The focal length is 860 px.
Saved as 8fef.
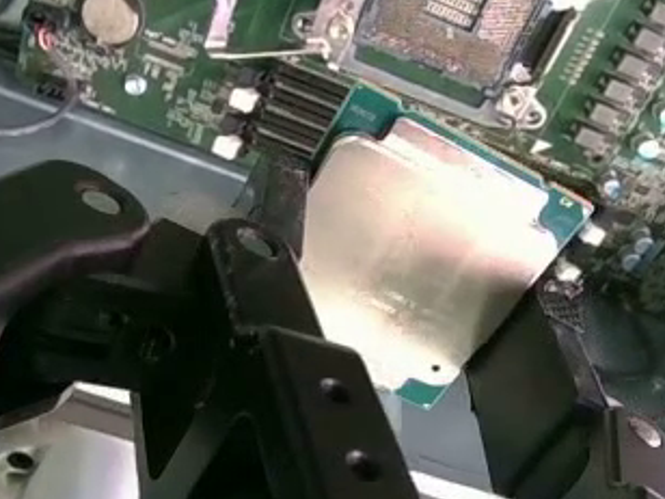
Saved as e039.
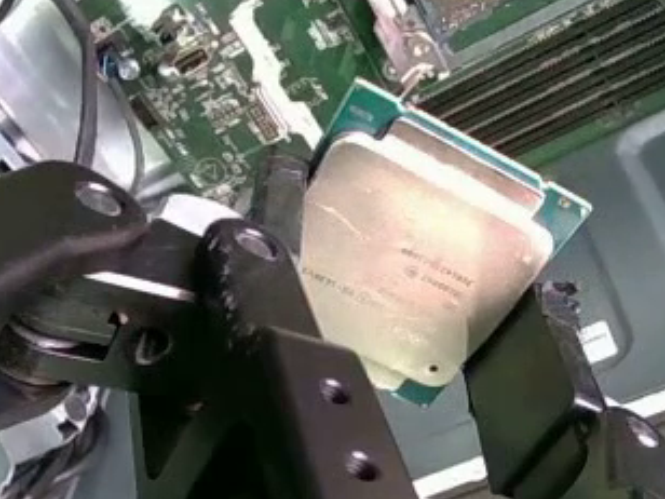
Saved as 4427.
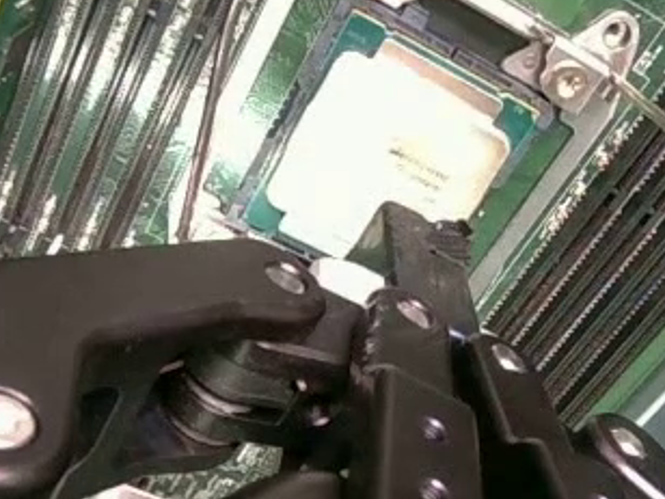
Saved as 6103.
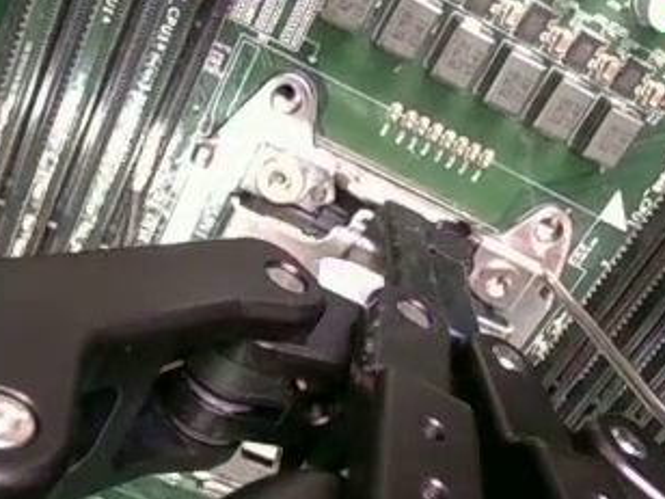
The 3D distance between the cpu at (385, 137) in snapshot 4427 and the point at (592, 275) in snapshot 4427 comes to 6.2 centimeters.
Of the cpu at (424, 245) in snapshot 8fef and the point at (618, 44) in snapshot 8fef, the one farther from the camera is the point at (618, 44) in snapshot 8fef.
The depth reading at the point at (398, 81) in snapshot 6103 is 15.3 centimeters.
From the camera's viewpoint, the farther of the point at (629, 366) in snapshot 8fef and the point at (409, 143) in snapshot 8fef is the point at (629, 366) in snapshot 8fef.
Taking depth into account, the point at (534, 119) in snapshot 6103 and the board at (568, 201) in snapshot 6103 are 2.1 centimeters apart.
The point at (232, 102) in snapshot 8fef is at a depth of 31.5 centimeters.
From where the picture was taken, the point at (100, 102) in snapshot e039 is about 34.8 centimeters away.
